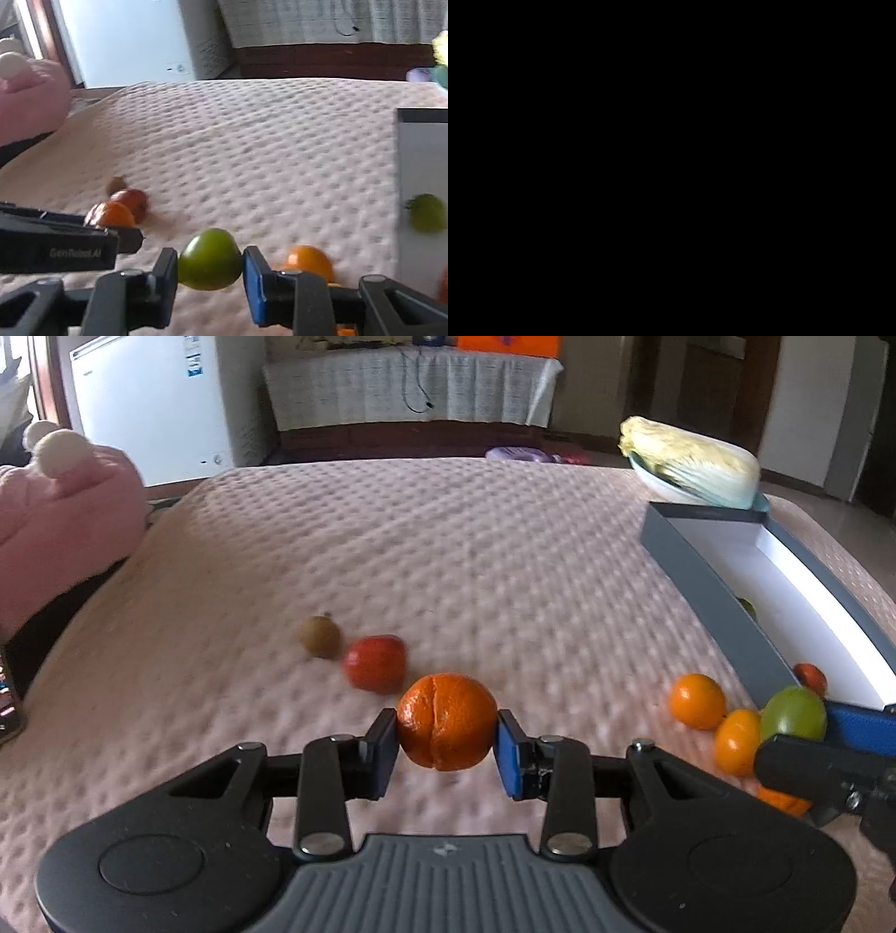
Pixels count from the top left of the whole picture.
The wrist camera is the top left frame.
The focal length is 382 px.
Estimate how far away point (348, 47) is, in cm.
165.7
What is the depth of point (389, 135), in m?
0.391
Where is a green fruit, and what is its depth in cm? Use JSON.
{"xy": [207, 265], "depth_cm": 13.5}
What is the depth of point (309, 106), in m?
0.495
